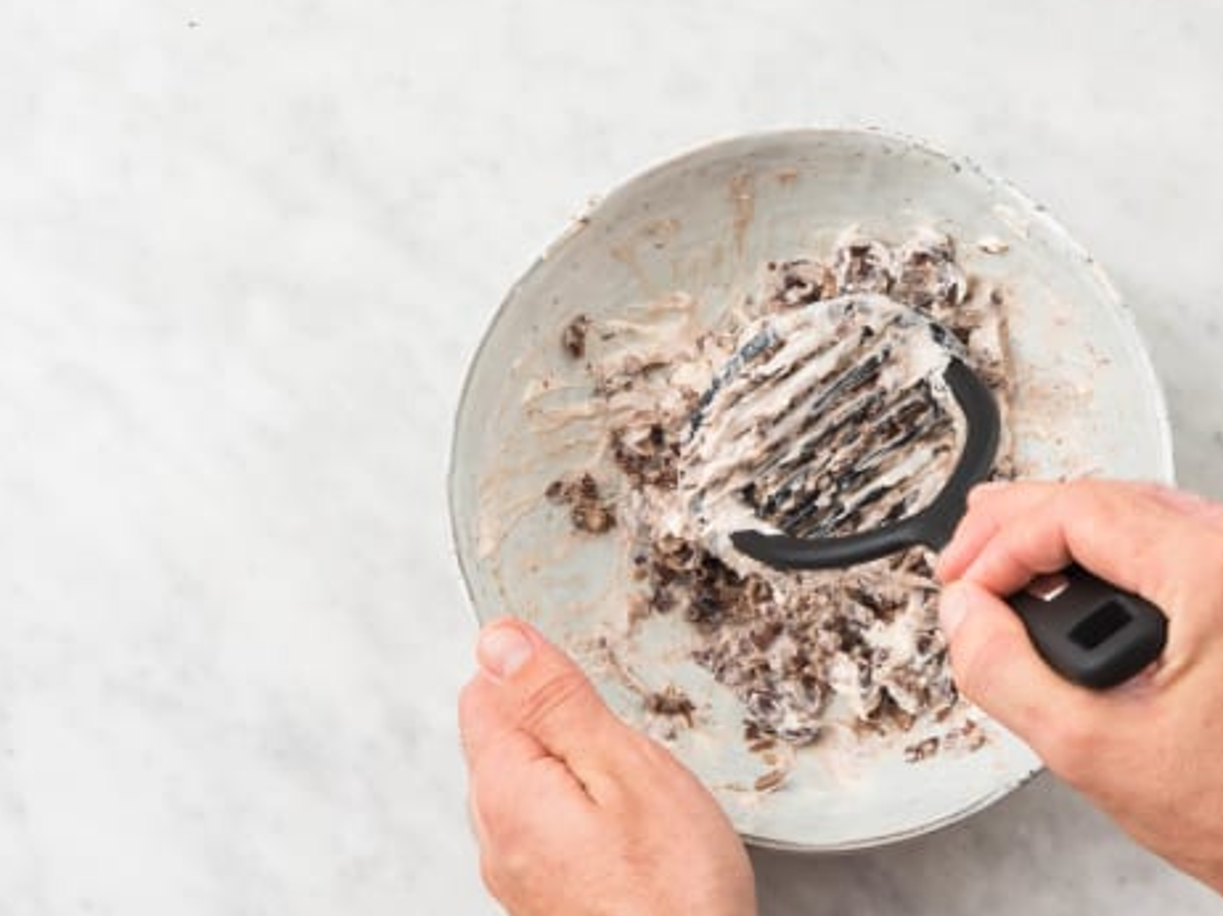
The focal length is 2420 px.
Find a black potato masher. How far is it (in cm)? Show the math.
Pixel: (861, 454)
Opposite edges: (734, 353), (1147, 665)
Size in the image = √((1147 − 734)² + (665 − 353)²) = 518 px
Actual size ≈ 17.6 cm
Distance from the camera = focal length × actual size ÷ size in the image = 2420 × 17.6 ÷ 518 = 82.2 cm
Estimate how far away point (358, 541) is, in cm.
86.9
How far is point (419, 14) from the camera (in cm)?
87.0
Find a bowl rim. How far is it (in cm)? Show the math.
Pixel: (774, 141)
Opposite edges: (684, 152), (1039, 771)
Size in the image = √((1039 − 684)² + (771 − 152)²) = 714 px
Actual size ≈ 23.6 cm
Distance from the camera = focal length × actual size ÷ size in the image = 2420 × 23.6 ÷ 714 = 80.0 cm
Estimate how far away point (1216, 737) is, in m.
0.70
